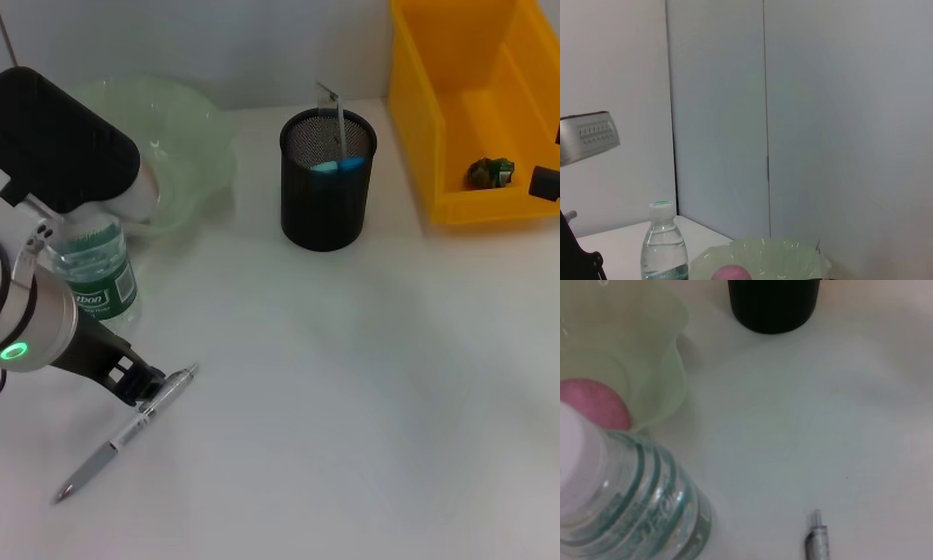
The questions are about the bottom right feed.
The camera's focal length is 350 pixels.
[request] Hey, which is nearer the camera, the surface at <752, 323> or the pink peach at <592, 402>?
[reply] the pink peach at <592, 402>
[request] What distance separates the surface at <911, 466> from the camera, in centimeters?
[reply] 26.2 centimeters
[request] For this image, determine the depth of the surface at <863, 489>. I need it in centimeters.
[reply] 25.8 centimeters
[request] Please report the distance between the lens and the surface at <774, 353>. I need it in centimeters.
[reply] 30.7 centimeters
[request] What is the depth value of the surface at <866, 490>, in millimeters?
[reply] 258 millimeters
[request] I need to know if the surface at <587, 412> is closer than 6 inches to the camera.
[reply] nope
